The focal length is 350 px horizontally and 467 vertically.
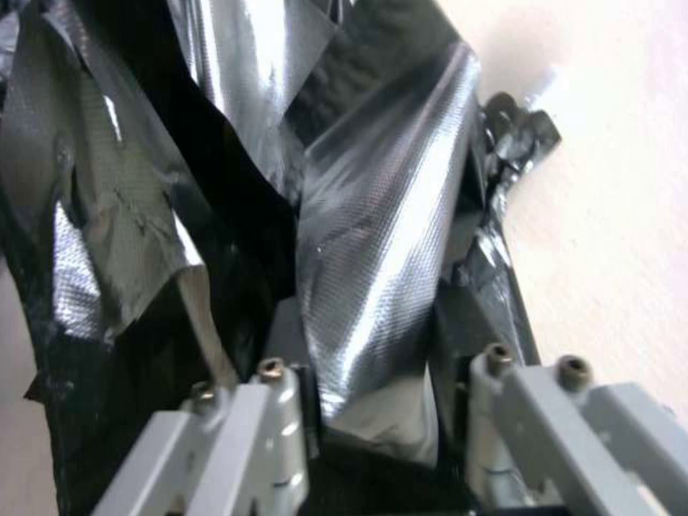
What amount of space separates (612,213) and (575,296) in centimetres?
5.2

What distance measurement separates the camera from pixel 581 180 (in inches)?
10.03

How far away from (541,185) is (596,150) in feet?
0.136

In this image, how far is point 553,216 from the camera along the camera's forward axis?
0.842ft

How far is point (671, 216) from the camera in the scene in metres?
0.224

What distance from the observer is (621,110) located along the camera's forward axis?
0.840ft

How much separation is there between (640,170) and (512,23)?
150mm

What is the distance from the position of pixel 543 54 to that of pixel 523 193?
0.102m

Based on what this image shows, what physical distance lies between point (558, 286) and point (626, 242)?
0.155 feet

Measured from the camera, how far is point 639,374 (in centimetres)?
21.0

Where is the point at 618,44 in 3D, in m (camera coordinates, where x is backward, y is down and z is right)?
(-0.272, -0.126, 0.215)

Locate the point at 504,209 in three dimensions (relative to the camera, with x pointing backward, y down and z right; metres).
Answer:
(-0.268, -0.028, 0.123)

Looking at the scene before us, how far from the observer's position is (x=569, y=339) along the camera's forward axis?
23.0 centimetres

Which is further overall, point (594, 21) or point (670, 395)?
point (594, 21)

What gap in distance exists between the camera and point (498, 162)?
0.828 ft

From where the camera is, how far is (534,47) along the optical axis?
0.302 m

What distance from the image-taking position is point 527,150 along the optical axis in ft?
0.844

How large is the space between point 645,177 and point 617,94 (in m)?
0.056

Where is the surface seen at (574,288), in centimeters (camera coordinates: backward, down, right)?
(-23.7, 1.6, 15.7)
